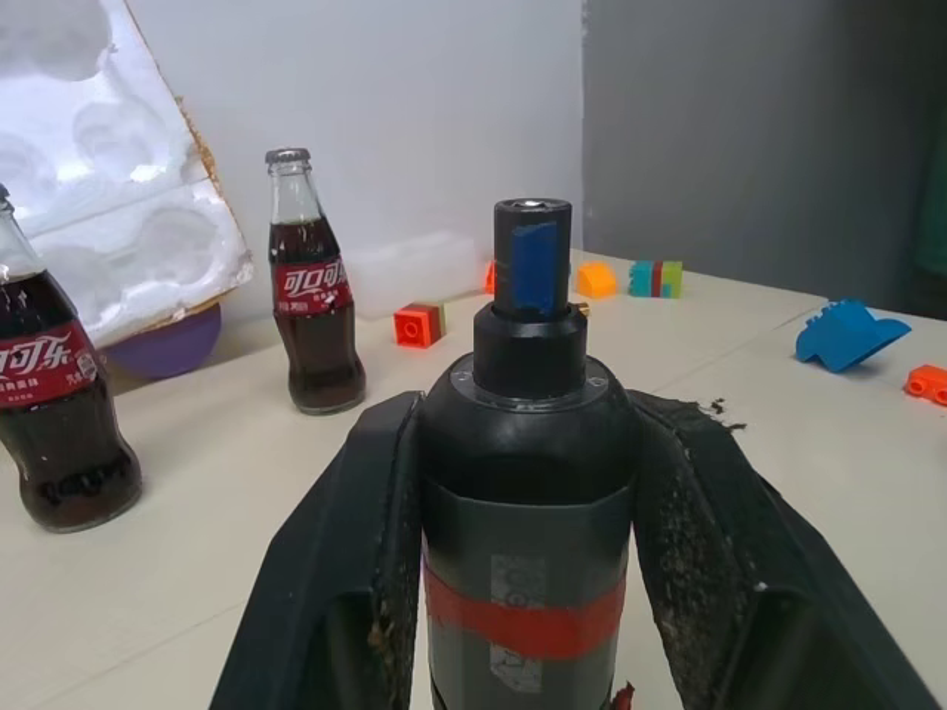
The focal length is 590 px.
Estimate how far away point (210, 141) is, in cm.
57.5
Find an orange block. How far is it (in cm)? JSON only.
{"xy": [597, 280], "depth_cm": 64.4}
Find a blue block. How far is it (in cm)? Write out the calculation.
Location: (844, 336)
Endpoints: (830, 305), (863, 358)
Span in the image = √((863 − 830)² + (358 − 305)²) = 62 px
Actual span ≈ 4.4 cm
Distance = focal length × actual span ÷ span in the image = 590 × 4.4 ÷ 62 = 41.9 cm
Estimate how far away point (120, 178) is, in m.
0.446
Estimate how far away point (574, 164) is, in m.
0.891
